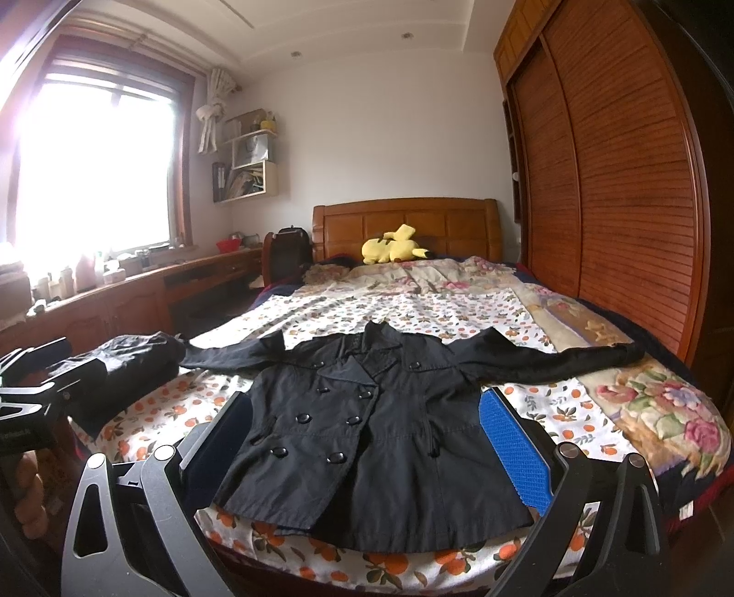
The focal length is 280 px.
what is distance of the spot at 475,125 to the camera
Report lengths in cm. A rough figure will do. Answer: 181
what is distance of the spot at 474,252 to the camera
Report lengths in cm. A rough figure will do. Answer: 200
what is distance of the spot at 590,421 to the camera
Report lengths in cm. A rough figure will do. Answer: 33
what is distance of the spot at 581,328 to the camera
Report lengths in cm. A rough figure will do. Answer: 64
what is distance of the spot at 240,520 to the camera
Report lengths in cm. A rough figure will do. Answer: 25
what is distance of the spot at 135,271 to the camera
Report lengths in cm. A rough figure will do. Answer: 132
